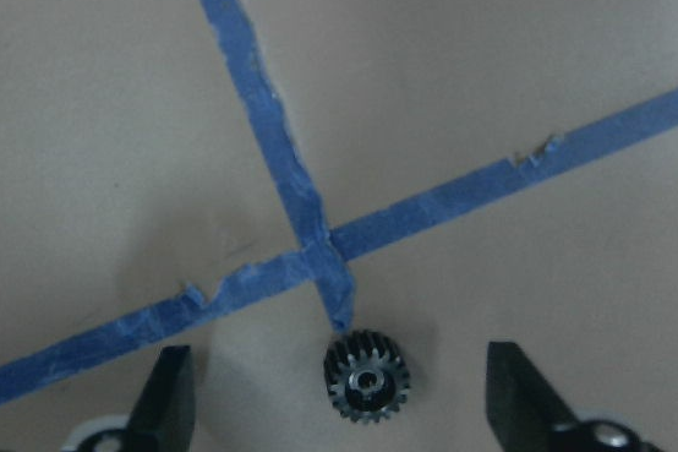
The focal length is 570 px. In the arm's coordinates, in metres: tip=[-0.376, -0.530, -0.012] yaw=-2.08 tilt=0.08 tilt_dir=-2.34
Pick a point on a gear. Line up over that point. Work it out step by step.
Gear: at (367, 377)
Going straight down, the gripper lands at: (337, 363)
Error right in the image ≈ 0.006 m
Error up in the image ≈ 0.001 m
Image right, in the arm's axes = (cos(yaw), sin(yaw)) = (cos(-2.08), sin(-2.08)) = (-0.487, -0.873)
Image up, in the arm's axes = (-sin(yaw), cos(yaw)) = (0.873, -0.487)
Move = error right × image right + error up × image up = 0.006 × (-0.487, -0.873) + 0.001 × (0.873, -0.487) = (-0.002, -0.006) m
Target = tip + move = (-0.376, -0.530) + (-0.002, -0.006) = (-0.378, -0.536) m
Length of the move = √((-0.002)² + (-0.006)²) = 0.006 m
Lined up before moving (within 0.02 m)? 0.006 < 0.02, so yes
